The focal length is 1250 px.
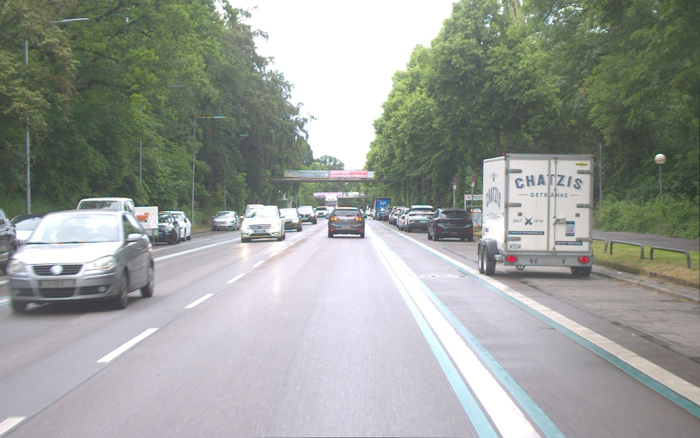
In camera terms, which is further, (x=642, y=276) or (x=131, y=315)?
(x=642, y=276)

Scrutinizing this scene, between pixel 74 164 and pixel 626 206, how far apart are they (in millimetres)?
24044

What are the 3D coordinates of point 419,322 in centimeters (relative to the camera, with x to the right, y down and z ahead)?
(91, 136, 1584)

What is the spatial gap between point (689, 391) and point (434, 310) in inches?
298

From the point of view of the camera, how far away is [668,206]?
5161cm

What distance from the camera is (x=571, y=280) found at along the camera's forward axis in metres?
25.8

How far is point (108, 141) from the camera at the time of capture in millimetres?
60189

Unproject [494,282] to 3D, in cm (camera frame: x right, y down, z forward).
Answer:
(287, 132, 2451)

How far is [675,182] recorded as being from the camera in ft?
205

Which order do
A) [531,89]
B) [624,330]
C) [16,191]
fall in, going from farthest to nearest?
[531,89] > [16,191] > [624,330]

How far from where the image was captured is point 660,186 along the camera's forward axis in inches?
2475

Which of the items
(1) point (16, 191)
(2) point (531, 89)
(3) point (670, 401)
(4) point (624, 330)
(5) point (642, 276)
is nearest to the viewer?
(3) point (670, 401)

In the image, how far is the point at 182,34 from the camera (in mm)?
57250

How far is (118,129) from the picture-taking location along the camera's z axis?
196 feet

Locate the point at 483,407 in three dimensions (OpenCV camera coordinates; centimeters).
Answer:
(102, 144, 939)

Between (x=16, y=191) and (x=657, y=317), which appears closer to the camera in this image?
(x=657, y=317)

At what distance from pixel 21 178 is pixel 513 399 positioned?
37.7 metres

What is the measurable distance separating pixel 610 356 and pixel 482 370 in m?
1.78

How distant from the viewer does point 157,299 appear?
797 inches

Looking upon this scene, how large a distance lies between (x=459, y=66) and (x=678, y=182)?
14563 millimetres

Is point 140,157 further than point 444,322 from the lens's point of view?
Yes

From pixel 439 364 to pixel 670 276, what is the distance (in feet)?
41.9

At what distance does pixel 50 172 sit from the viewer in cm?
5339
